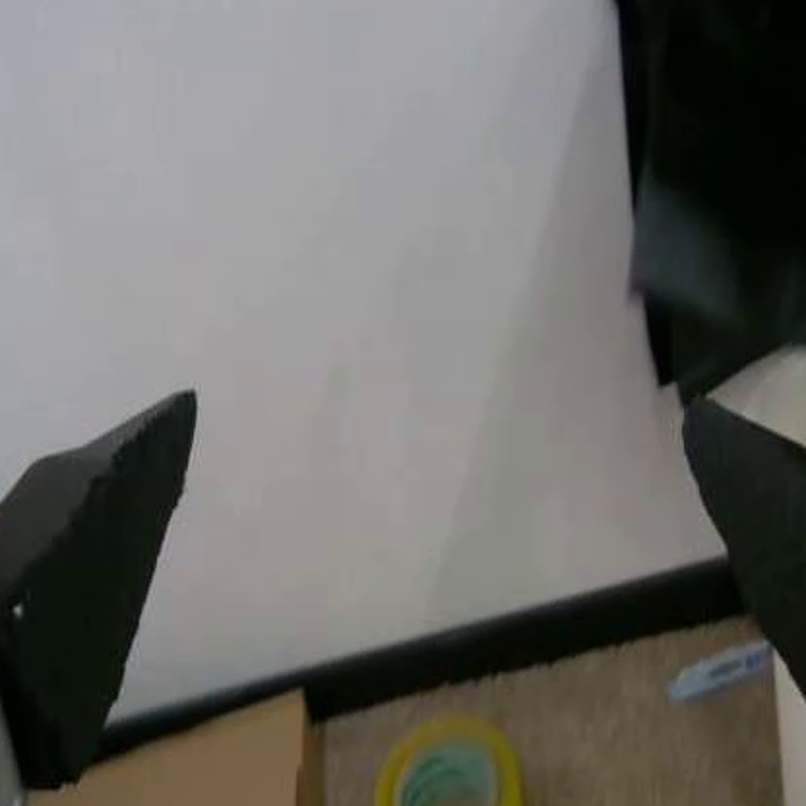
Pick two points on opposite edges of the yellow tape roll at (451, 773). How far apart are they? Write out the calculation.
Physical size ≈ 11.8 cm
Edges: (381, 772), (518, 774)
Apparent size = √((518 - 381)² + (774 - 772)²) = 137 px
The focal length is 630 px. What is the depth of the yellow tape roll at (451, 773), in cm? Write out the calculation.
Depth = focal length · physical size / apparent size = 630 · 11.8 / 137 = 54.3 cm
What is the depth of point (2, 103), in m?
0.48
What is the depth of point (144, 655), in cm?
64.6
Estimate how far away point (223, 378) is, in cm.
55.8
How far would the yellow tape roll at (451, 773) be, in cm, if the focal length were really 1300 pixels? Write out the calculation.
Depth = focal length · physical size / apparent size = 1300 · 11.8 / 137 = 112.0 cm
